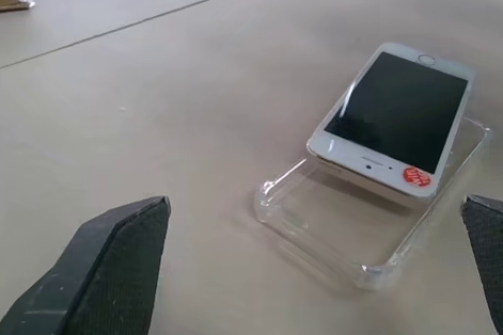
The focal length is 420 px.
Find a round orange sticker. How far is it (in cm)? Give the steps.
Location: (412, 174)
Opposite edges: (403, 171), (429, 183)
Apparent size = √((429 - 403)² + (183 - 171)²) = 29 px
True size ≈ 1.1 cm
Distance = focal length × true size / apparent size = 420 × 1.1 / 29 = 15.9 cm
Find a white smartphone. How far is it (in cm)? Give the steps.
Location: (367, 124)
Opposite edges: (339, 100), (453, 139)
Apparent size = √((453 - 339)² + (139 - 100)²) = 120 px
True size ≈ 5.4 cm
Distance = focal length × true size / apparent size = 420 × 5.4 / 120 = 18.9 cm
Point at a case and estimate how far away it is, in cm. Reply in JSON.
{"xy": [360, 236], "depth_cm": 15.8}
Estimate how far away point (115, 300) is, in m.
0.069
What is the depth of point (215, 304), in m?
0.130
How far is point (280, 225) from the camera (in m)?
0.159
